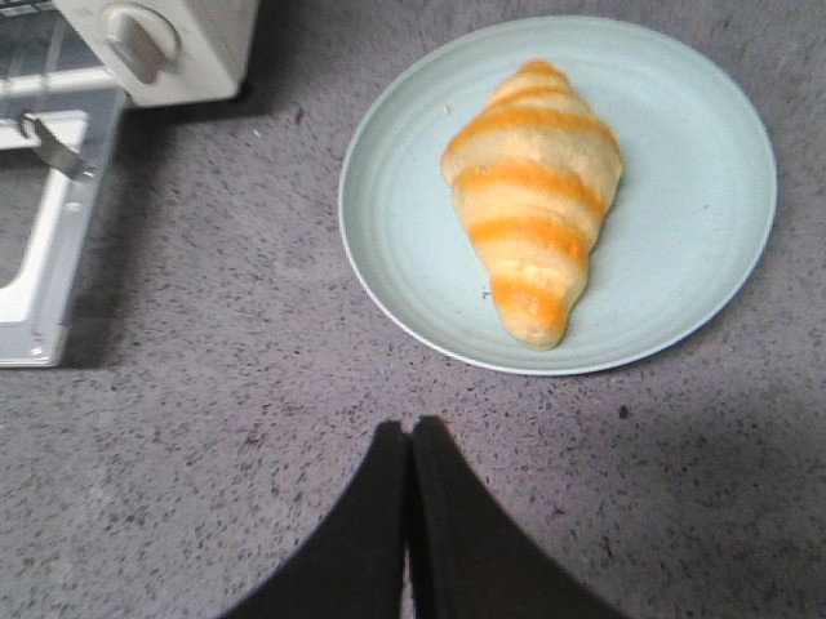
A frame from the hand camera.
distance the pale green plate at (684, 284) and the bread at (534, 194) approx. 3.1 in
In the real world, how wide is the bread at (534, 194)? approx. 3.0 in
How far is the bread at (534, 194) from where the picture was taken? approx. 10.8 in
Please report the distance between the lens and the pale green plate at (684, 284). approx. 11.2 in
